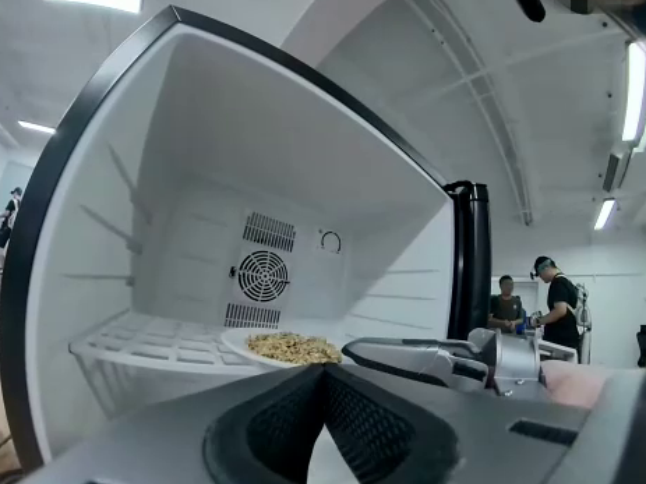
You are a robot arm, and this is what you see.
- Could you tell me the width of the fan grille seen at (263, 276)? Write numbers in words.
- eighty millimetres
